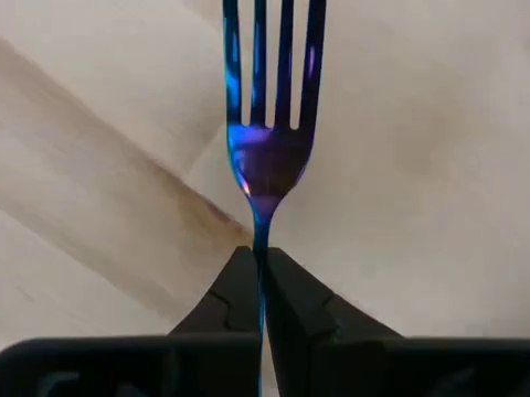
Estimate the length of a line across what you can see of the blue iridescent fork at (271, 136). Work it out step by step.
Actual span ≈ 2.4 cm
Opposite edges: (228, 136), (313, 136)
Span in the image = 313 - 228 = 85 px
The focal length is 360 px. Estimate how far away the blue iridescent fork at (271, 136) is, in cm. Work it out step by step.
Depth = focal length · actual span / span in the image = 360 · 2.4 / 85 = 10.2 cm
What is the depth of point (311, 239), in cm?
12.4
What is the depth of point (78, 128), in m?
0.119
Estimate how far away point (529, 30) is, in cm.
10.5
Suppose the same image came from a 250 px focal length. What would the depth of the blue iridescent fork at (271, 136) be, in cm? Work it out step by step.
Depth = focal length · actual span / span in the image = 250 · 2.4 / 85 = 7.1 cm
